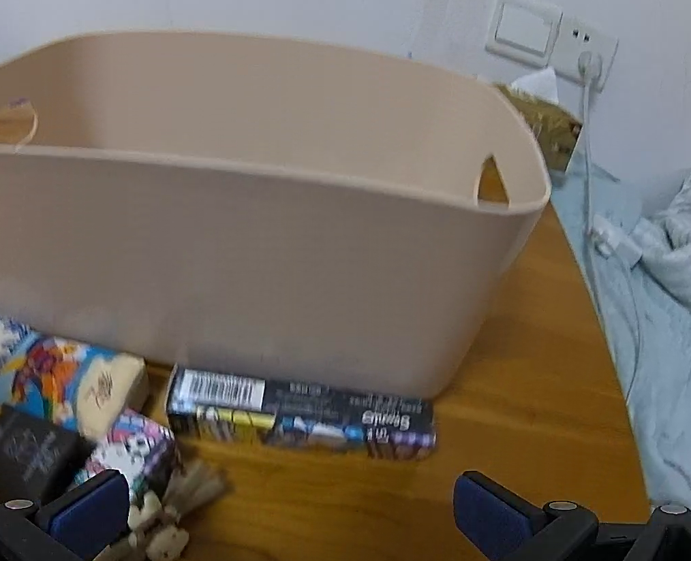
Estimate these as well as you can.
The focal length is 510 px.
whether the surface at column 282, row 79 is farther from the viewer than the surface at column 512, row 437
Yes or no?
yes

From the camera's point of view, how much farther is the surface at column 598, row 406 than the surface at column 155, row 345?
approximately 5.6 cm

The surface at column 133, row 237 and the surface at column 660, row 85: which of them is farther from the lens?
the surface at column 660, row 85

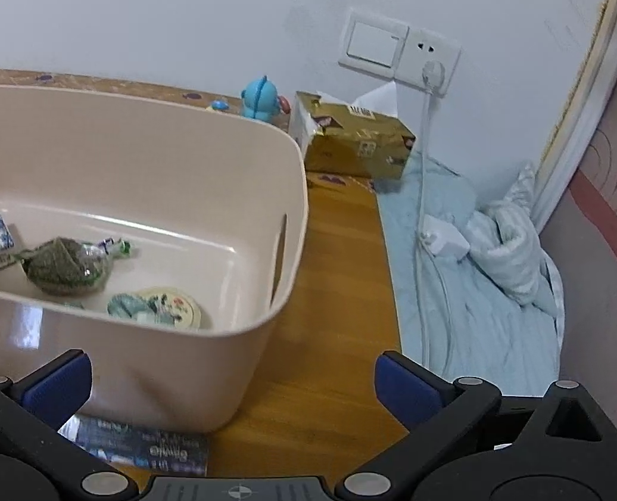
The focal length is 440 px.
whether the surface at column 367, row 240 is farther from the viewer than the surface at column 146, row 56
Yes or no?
no

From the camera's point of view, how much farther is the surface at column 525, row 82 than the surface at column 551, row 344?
approximately 10.3 cm

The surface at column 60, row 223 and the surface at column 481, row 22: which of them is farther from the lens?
the surface at column 481, row 22

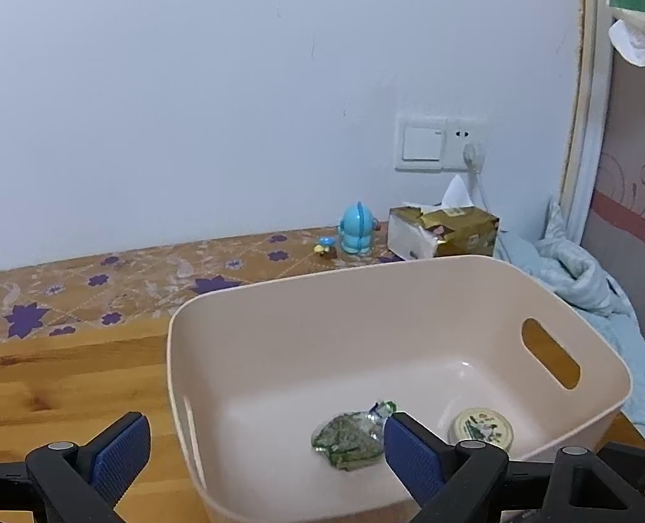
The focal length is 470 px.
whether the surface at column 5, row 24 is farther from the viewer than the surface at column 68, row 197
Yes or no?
no

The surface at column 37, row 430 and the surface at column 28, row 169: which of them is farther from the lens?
the surface at column 28, row 169

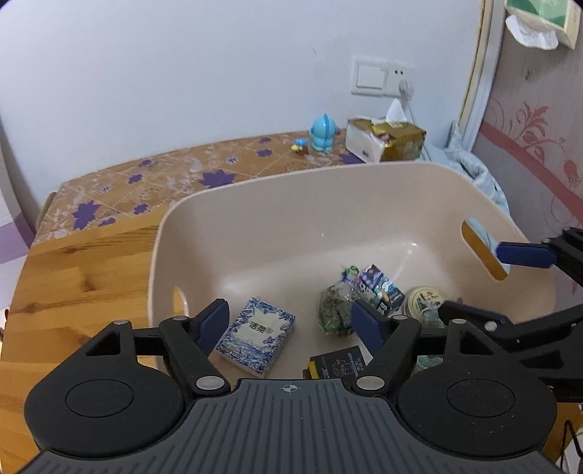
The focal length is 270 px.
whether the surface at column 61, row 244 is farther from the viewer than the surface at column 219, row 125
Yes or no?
no

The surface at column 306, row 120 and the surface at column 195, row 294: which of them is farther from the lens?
the surface at column 306, row 120

